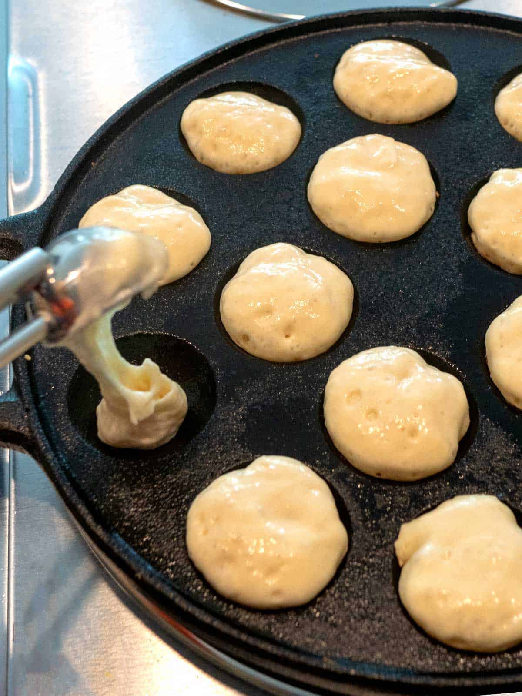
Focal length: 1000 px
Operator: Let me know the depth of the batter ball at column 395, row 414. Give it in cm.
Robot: Roughly 32.2cm from the viewpoint.
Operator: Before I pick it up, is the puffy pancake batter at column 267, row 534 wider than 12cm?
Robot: No
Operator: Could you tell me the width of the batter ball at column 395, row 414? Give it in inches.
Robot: My estimate is 1.8in.
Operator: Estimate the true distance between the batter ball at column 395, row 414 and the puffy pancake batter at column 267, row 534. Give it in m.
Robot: About 0.058m, straight-line.
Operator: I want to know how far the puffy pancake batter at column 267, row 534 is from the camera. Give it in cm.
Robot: Estimated at 30.1cm.
